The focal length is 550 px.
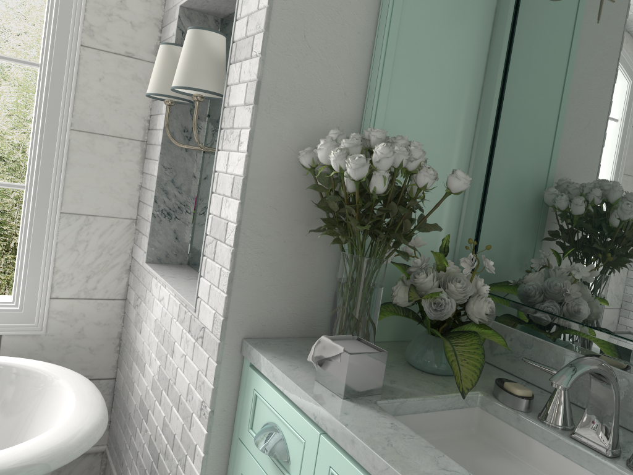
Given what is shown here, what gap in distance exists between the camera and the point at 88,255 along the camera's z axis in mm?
2489

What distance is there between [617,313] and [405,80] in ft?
2.87

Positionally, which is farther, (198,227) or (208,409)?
(198,227)

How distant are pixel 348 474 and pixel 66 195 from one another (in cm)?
186

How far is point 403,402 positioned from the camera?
4.28ft

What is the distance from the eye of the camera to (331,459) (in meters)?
1.15

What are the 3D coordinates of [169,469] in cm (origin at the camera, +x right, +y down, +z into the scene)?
(-48, 84, 181)

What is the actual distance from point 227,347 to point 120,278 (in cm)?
121

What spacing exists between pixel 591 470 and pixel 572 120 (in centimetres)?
91

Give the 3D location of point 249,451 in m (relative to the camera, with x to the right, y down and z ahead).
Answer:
(-0.18, 0.65, 1.50)

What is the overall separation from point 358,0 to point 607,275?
103cm

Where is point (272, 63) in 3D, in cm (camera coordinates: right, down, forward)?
(-12, -42, 152)

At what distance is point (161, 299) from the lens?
2094mm

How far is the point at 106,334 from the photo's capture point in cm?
257

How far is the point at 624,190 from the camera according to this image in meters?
1.40

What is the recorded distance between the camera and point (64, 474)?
2.56m

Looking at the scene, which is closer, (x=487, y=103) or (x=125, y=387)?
(x=487, y=103)

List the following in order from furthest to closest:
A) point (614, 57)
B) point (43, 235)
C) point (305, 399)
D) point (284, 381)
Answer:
point (43, 235)
point (614, 57)
point (284, 381)
point (305, 399)

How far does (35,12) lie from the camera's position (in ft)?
21.8

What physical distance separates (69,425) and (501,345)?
1326 millimetres

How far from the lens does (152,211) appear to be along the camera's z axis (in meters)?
2.33

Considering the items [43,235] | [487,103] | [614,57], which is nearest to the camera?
[614,57]

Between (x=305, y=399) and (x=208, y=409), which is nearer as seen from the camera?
(x=305, y=399)
